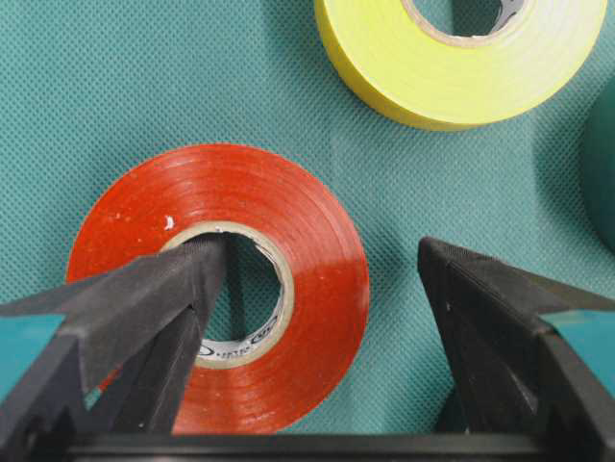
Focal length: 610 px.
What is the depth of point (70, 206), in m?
0.164
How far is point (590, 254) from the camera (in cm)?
17.7
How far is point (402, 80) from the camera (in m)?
0.150
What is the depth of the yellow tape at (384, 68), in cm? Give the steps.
True span ≈ 6.2 cm
Edge pixels: (333, 65), (581, 65)
Span in the image = 581 - 333 = 248 px
Depth = focal length * true span / span in the image = 610 * 6.2 / 248 = 15.2 cm
